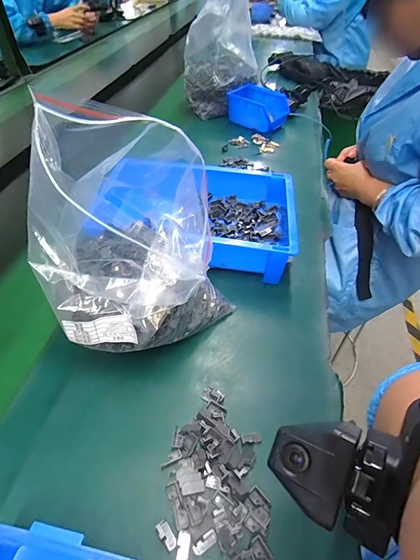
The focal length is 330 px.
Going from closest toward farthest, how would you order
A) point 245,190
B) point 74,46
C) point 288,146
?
point 245,190 < point 288,146 < point 74,46

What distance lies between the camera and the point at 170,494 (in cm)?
29.7

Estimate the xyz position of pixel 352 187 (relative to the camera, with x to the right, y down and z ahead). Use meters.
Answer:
(0.297, -0.191, 0.678)

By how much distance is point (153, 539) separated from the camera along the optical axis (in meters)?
0.28

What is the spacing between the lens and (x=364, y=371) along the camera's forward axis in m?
1.20

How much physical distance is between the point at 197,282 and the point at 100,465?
204 mm

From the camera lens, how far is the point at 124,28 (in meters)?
2.09

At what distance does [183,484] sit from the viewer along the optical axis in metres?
0.30

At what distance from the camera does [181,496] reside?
29.2 cm

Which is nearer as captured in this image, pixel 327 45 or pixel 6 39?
pixel 6 39

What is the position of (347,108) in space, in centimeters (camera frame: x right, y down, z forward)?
(76.4, -95.5, 181.3)

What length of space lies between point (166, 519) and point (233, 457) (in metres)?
0.08

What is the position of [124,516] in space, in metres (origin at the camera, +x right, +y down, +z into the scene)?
(-0.076, 0.210, 0.289)

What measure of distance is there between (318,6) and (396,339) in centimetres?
178.1

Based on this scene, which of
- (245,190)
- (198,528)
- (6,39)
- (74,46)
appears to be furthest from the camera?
(74,46)

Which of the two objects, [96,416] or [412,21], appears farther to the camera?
[412,21]

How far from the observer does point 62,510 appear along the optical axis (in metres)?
0.29

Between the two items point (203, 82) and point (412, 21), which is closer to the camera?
point (412, 21)

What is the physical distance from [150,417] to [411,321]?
54.98 inches

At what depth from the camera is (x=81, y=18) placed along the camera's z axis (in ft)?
5.24

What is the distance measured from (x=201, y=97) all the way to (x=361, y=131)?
44.6cm

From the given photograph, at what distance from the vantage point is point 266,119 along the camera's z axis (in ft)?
2.76

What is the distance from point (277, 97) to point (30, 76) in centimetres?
90.2
